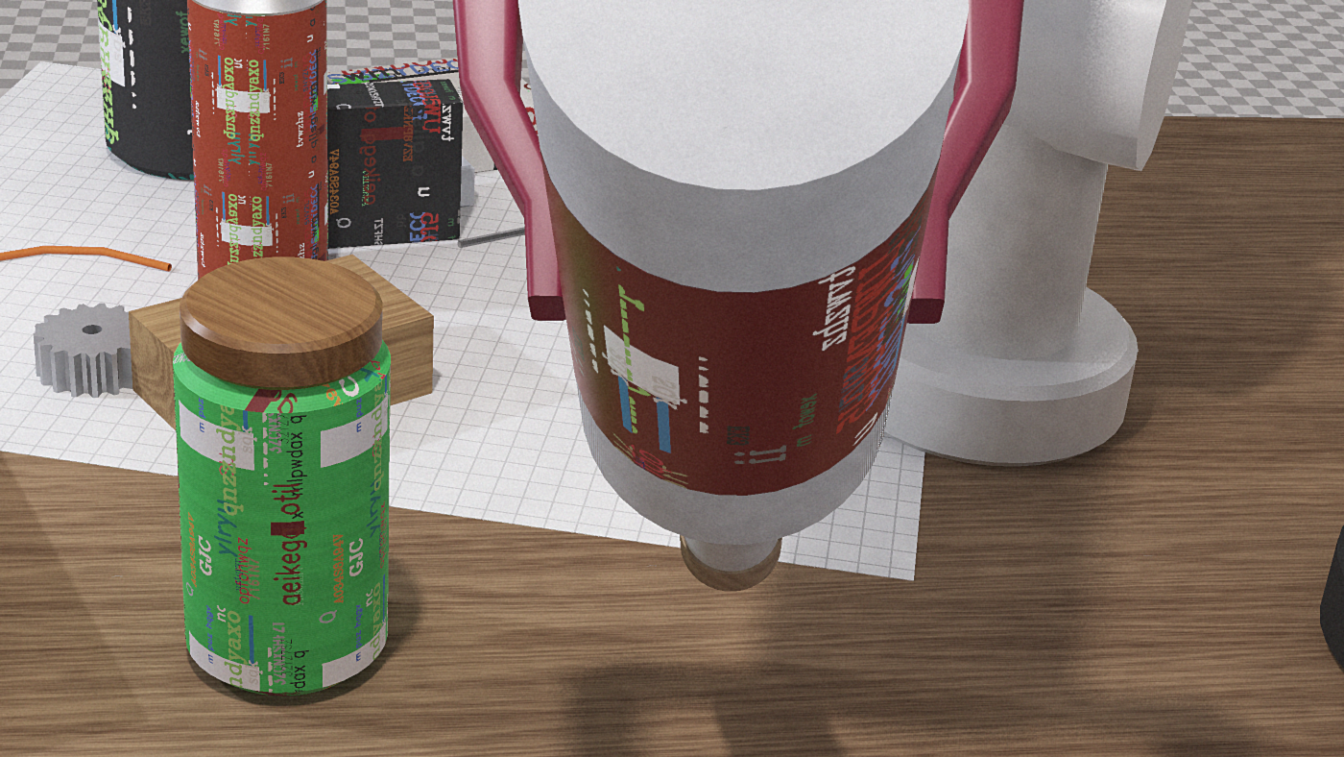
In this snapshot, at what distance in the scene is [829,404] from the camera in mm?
458

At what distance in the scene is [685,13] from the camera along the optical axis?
369 millimetres

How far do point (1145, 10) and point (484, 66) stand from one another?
0.306 m

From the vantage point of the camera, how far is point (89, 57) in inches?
107.62

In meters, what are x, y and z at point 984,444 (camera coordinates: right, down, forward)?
(0.117, 0.025, 0.823)

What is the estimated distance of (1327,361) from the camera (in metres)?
0.926

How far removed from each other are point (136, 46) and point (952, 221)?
1.249ft

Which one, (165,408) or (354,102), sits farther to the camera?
(354,102)

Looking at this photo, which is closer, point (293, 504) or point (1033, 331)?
point (293, 504)

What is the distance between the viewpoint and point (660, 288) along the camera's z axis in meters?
0.400

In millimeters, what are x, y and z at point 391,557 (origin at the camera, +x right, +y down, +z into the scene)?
(-96, 61, 751)

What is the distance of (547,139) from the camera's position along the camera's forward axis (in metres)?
0.386

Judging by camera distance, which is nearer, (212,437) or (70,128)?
(212,437)

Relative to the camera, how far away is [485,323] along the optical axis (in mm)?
901

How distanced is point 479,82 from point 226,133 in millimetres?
349

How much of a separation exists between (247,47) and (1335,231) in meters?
0.522

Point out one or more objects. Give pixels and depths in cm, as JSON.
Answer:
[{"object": "jar", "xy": [283, 474], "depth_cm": 63.5}, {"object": "box", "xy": [394, 162], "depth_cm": 93.8}]

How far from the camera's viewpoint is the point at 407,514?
77.5 centimetres
